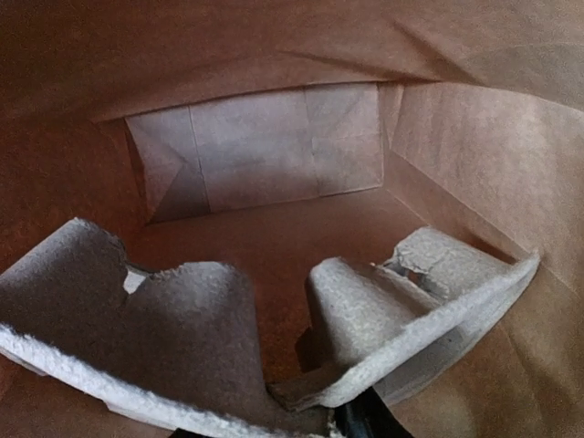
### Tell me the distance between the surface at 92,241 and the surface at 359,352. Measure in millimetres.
80 mm

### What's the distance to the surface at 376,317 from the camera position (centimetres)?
7.4 cm

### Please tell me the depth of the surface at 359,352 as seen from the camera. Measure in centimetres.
6.8 cm

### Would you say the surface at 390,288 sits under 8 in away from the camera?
yep

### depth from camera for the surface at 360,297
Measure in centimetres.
8.1 cm

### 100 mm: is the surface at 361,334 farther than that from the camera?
nope

